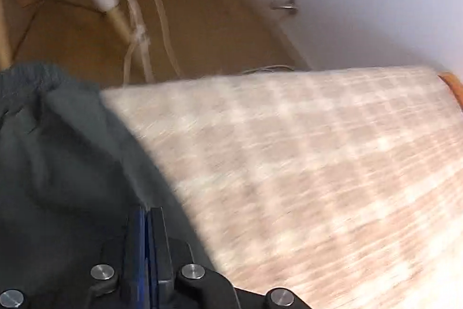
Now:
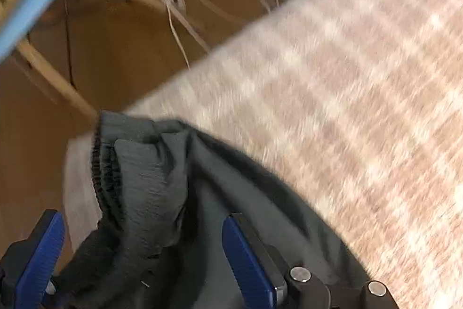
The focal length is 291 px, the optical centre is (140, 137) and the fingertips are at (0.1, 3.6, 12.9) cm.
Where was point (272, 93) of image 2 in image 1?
[207, 137]
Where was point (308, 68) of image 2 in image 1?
[250, 131]
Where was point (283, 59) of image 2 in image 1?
[229, 114]
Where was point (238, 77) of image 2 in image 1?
[180, 110]
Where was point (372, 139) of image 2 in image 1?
[290, 214]
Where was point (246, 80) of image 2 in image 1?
[187, 116]
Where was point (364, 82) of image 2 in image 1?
[299, 164]
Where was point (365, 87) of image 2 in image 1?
[298, 168]
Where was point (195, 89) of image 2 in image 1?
[135, 103]
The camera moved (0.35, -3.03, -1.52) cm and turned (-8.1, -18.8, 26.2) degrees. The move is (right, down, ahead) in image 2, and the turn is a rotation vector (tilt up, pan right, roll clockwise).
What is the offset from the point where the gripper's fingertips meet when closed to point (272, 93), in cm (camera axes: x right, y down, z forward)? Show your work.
Same point in image 1: (207, 137)
Lens distortion: large, but it has little effect on this depth
Corrected for the turn = (207, 137) rotated by (8.1, 18.8, -26.2) degrees = (300, 35)
Parallax in y = 35 - 93 = -58 px
Pixels from centre = 35 - 137 = -102 px
Depth = (focal length * move down - pixels from centre * move ahead) / parallax = (291 * (-3.03) - (-102) * (-1.52)) / (-58) = (-881.73 - 155.04) / (-58) = -1036.77 / (-58) = 17.9 cm
Right of the camera ≈ 8.9 cm
Down from the camera ≈ -3.0 cm
Offset = (right, down, depth) - fingertips = (8.9, -3.0, 17.9) - (0.1, 3.6, 12.9) = (8.8, -6.6, 5.0) cm
Between the fingers? no
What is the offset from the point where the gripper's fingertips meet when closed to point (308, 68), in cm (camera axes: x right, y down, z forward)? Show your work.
Same point in image 1: (250, 131)
Lens distortion: too large to triangulate
Depth by eye ≈ 17.8 cm
Right of the camera ≈ 12.0 cm
Down from the camera ≈ -4.9 cm
Offset = (right, down, depth) - fingertips = (12.0, -4.9, 17.8) - (0.1, 3.6, 12.9) = (11.9, -8.5, 4.9) cm
Between the fingers? no
